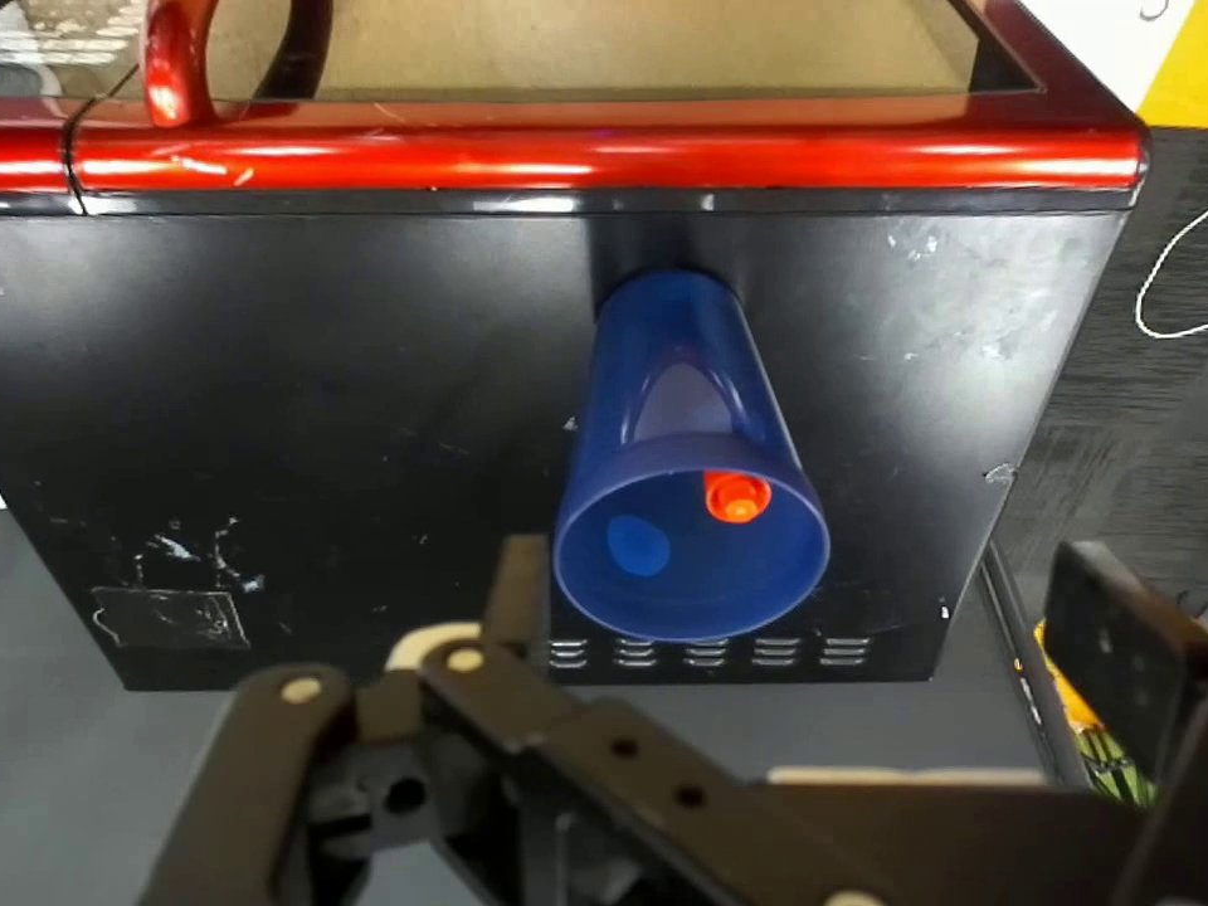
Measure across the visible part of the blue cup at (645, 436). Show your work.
Real size ≈ 12.2 cm
Edge pixels: (599, 323), (726, 635)
Size in pixels = √((726 − 599)² + (635 − 323)²) = 337 px
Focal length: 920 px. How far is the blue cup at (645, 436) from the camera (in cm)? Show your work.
Distance from the camera = focal length × real size / size in pixels = 920 × 12.2 / 337 = 33.3 cm
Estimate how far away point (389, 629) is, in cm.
50.8
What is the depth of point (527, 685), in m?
0.11
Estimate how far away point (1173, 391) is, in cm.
176.6
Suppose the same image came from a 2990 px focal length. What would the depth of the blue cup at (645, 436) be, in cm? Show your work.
Distance from the camera = focal length × real size / size in pixels = 2990 × 12.2 / 337 = 108.2 cm
